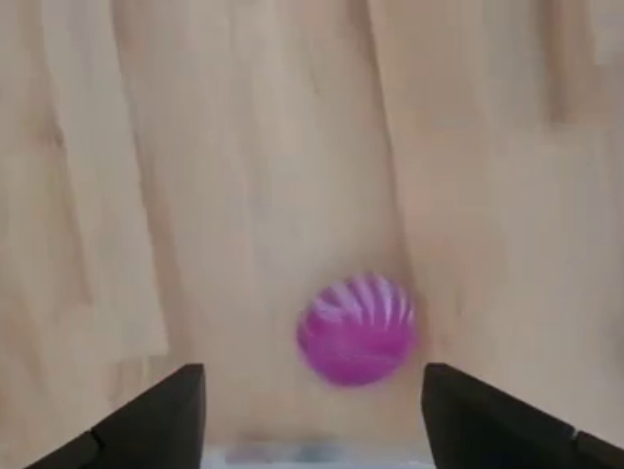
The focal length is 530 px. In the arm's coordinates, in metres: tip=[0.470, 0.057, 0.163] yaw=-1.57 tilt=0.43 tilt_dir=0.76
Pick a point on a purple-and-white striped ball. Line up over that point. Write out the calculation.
Purple-and-white striped ball: at (358, 324)
Spot straight below the gripper: (382, 326)
Error right in the picture: about -0.010 m
Error up in the picture: about 0.001 m
Picture right, in the arm's axes = (cos(yaw), sin(yaw)) = (cos(-1.57), sin(-1.57)) = (0.001, -1.000)
Picture up, in the arm's axes = (-sin(yaw), cos(yaw)) = (1.000, 0.001)
Move = error right * picture right + error up * picture up = -0.010 * (0.001, -1.000) + 0.001 * (1.000, 0.001) = (0.001, 0.010) m
Target = tip + move = (0.470, 0.057) + (0.001, 0.010) = (0.471, 0.067) m
Length of the move = sqrt(0.001^2 + 0.010^2) = 0.010 m
Lined up before the move (within 0.02 m)? 0.010 < 0.02, so yes
